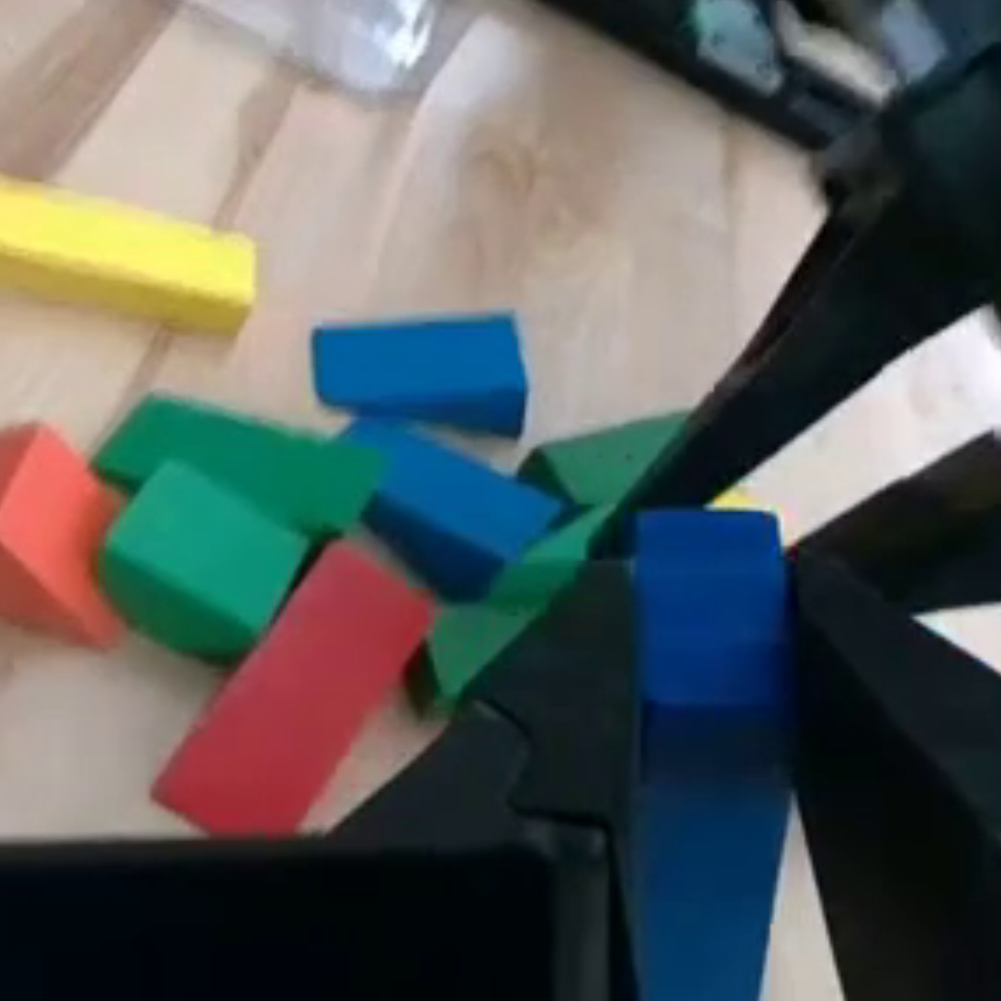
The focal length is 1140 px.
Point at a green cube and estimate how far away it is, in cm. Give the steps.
Pixel: (201, 561)
Edges: (120, 522), (273, 613)
Span in pixels = sqrt((273 - 120)^2 + (613 - 522)^2) = 178 px
Actual span ≈ 3.7 cm
Depth = focal length * actual span / span in pixels = 1140 * 3.7 / 178 = 23.7 cm
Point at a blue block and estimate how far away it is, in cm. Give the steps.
Pixel: (435, 372)
Edges: (316, 376), (526, 376)
Span in pixels = 526 - 316 = 210 px
Actual span ≈ 6.0 cm
Depth = focal length * actual span / span in pixels = 1140 * 6.0 / 210 = 32.6 cm
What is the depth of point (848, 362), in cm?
16.7
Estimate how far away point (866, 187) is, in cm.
16.5
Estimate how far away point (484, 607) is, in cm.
28.6
